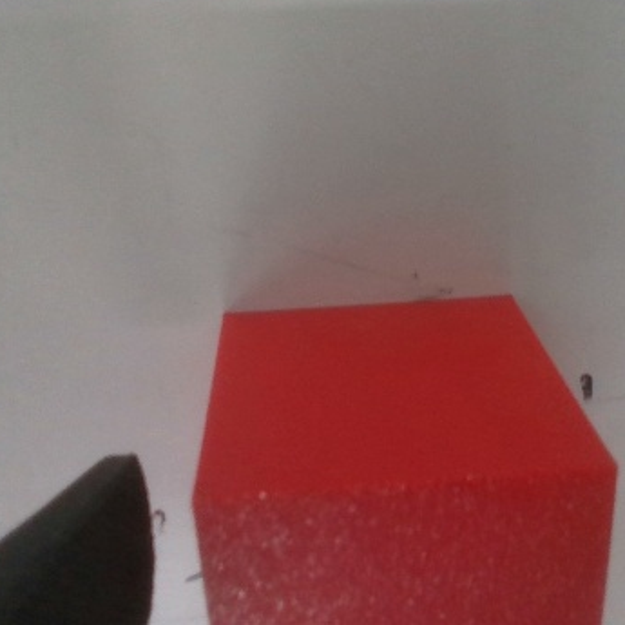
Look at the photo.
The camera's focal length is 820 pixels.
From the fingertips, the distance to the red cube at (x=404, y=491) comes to 2.7 centimeters.
